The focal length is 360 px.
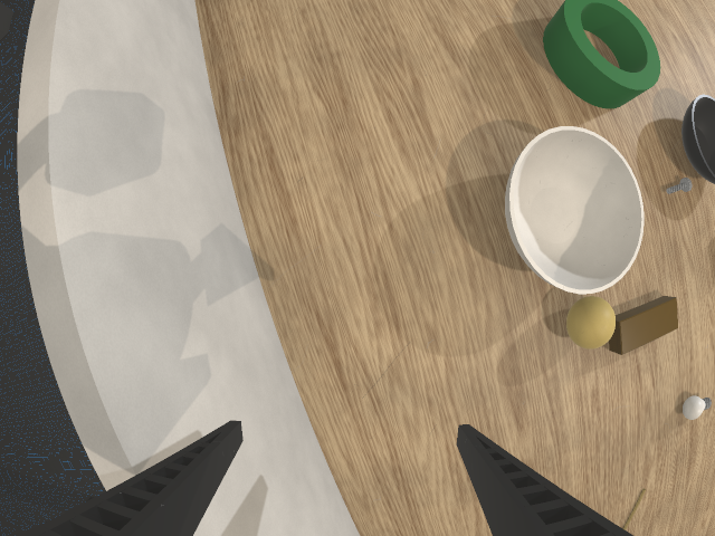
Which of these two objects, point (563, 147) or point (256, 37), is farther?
point (256, 37)

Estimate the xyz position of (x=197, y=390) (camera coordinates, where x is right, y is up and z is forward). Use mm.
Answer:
(-69, -53, 138)

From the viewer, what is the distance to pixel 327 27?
268mm

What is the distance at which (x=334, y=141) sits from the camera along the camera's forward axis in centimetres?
27.0

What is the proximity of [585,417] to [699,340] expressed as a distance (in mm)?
172

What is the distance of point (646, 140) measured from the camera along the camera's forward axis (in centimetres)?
25.7

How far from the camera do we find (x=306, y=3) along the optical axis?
26.8cm

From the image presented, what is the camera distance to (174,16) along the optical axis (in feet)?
0.70

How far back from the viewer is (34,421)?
975 millimetres

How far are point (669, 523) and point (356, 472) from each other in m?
0.46

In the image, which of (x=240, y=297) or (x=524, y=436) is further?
(x=524, y=436)

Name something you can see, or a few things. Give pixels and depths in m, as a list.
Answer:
- bowl (574, 210): 0.258 m
- block (644, 324): 0.241 m
- ball (590, 322): 0.226 m
- bolt (683, 185): 0.246 m
- bulb (695, 407): 0.237 m

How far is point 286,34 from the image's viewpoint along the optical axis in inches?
10.61

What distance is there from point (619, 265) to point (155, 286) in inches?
11.69

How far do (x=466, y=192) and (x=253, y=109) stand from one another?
0.19m

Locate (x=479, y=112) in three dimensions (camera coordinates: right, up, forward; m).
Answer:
(0.101, 0.128, 0.264)

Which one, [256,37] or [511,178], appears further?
[256,37]

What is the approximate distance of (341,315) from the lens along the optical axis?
0.27 metres
